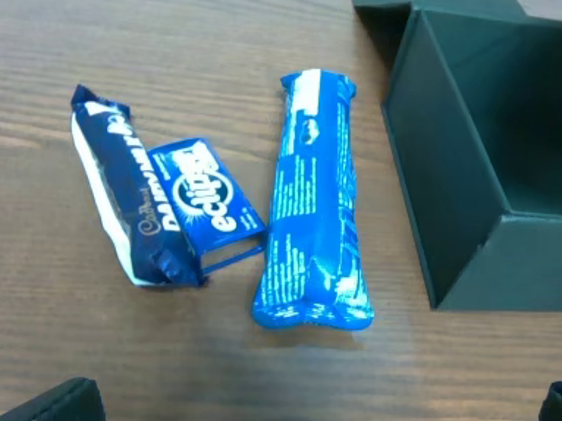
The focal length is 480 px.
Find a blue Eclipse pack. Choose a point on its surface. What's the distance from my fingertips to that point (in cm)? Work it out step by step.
Where the fingertips would meet: at (312, 406), depth ≈ 9.5 cm
Blue Eclipse pack: at (223, 229), depth ≈ 24.1 cm
Forward = object depth − fingertip depth = 24.1 − 9.5 = 14.6 cm
Right of the fingertips ≈ -4.6 cm
Down from the fingertips ≈ -3.8 cm
Straight-line distance = √(forward² + right² + down²) = √(14.6² + (-4.6)² + (-3.8)²) = 15.8 cm
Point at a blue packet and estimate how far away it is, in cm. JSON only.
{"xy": [311, 286], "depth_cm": 22.1}
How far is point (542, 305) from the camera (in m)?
0.265
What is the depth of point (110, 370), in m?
0.211
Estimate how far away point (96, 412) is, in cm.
9.4
